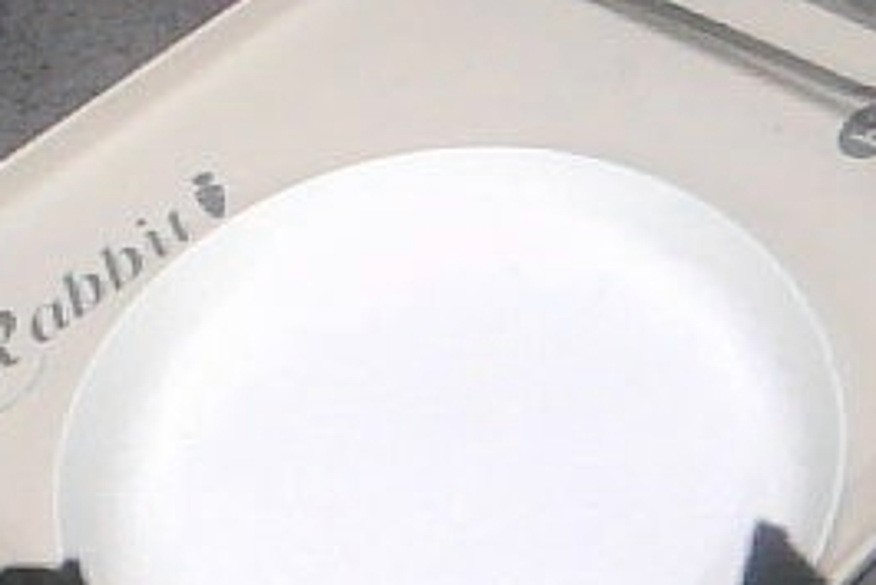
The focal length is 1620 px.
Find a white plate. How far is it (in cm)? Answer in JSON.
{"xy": [424, 461], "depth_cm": 39.1}
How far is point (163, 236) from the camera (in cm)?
46.0
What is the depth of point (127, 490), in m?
0.39
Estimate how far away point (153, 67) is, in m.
0.49
